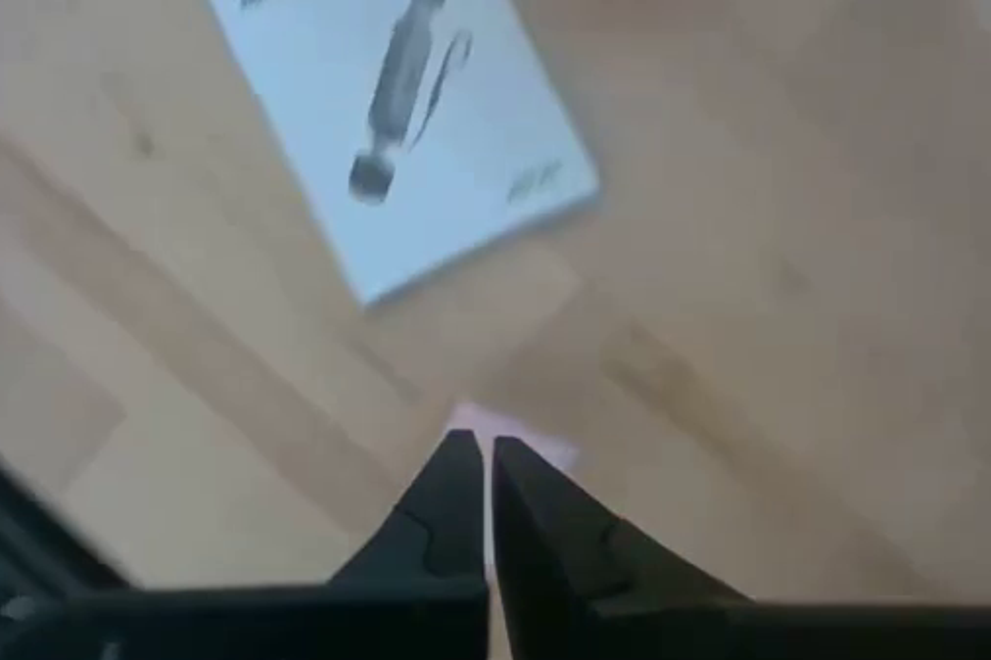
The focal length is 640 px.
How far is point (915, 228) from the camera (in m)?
0.20
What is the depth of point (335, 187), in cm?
19.8
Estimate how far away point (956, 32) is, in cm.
19.6
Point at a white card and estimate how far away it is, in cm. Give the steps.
Pixel: (435, 153)
Endpoints: (286, 156), (527, 37)
Size in the image = √((527 − 286)² + (156 − 37)²) = 269 px
Actual size ≈ 8.2 cm
Depth = focal length × actual size / size in the image = 640 × 8.2 / 269 = 19.5 cm
